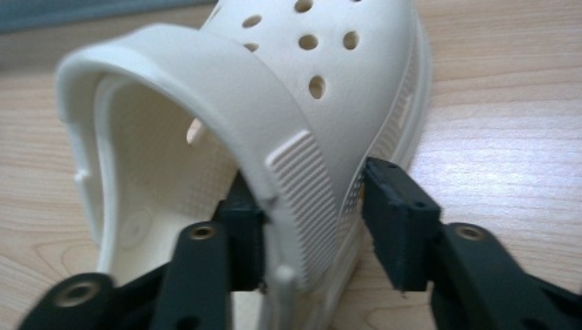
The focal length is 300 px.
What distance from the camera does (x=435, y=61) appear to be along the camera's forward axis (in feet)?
0.533

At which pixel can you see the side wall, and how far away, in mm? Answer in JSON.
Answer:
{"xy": [312, 200], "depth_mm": 75}

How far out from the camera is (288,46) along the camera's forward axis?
0.093 metres

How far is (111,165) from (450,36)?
17.7 cm

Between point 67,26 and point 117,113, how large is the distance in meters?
0.282

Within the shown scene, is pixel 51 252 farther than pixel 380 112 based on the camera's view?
Yes

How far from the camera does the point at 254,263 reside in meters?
0.073

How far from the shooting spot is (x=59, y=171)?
22.8 cm

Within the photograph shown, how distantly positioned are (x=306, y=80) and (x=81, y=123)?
7.1 cm

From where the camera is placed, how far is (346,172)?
0.298 ft

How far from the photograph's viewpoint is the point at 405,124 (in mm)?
123

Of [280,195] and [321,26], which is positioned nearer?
[280,195]

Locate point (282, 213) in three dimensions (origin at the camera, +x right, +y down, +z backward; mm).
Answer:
(-2, 12, -71)

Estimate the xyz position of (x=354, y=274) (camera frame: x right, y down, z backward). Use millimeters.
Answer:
(31, 52, -141)

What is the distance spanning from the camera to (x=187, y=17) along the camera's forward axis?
0.239 metres

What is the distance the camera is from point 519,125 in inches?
5.48

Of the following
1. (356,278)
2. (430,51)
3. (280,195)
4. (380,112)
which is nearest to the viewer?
(280,195)

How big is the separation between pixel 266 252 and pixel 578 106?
6.13 inches
